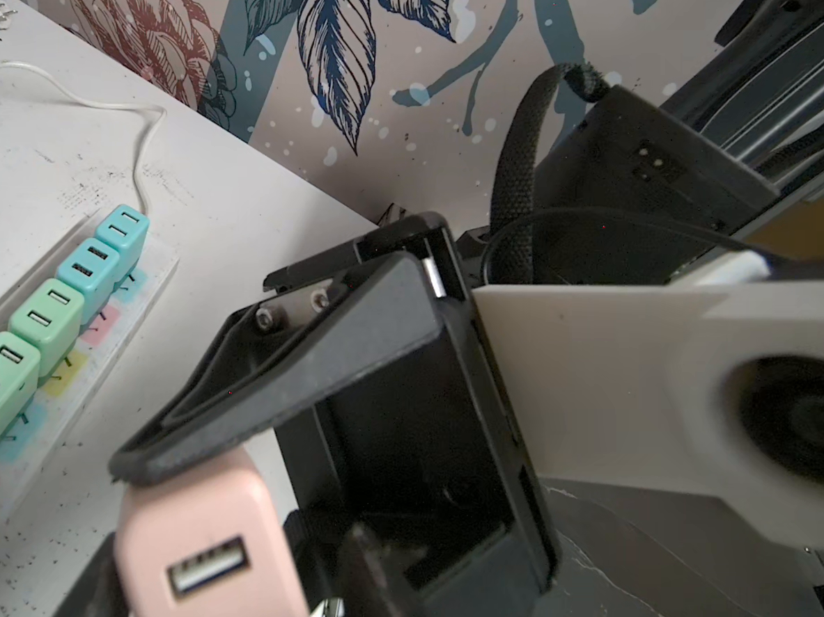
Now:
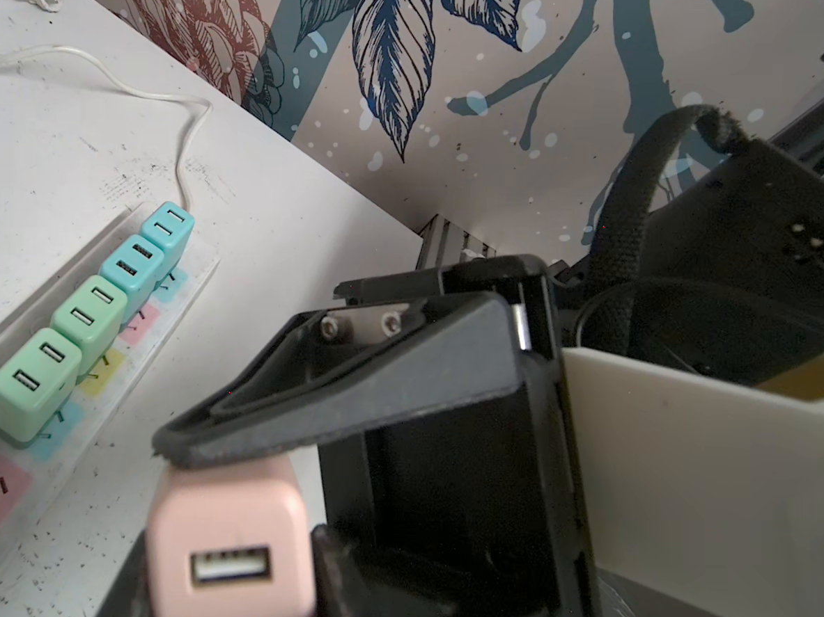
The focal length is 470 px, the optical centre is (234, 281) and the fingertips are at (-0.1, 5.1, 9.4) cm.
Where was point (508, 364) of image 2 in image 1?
[428, 312]
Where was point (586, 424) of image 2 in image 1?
[504, 351]
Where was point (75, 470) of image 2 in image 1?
[43, 470]
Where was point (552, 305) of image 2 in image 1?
[455, 252]
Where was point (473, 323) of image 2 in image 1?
[390, 283]
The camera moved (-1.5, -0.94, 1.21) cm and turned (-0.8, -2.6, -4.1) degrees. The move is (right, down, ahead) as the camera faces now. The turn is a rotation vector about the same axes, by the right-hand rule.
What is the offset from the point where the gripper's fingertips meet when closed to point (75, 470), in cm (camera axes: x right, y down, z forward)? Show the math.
Match in image 1: (43, 470)
Lens distortion: small
With the camera's turn undone = (43, 470) rotated by (0.8, 2.6, 4.1) degrees = (56, 446)
Disparity in y = 446 - 470 = -24 px
Pixels from centre = 446 - 281 = 165 px
Depth = (focal length * move down - pixels from centre * move ahead) / disparity = (470 * (-0.94) - 165 * 1.21) / (-24) = (-441.8 - 199.65) / (-24) = -641.45 / (-24) = 26.7 cm
Right of the camera ≈ -9.1 cm
Down from the camera ≈ 10.1 cm
From the fingertips = (right, down, depth) - fingertips = (-9.1, 10.1, 26.7) - (-0.1, 5.1, 9.4) = (-9.0, 5.0, 17.3) cm
Between the fingers? no
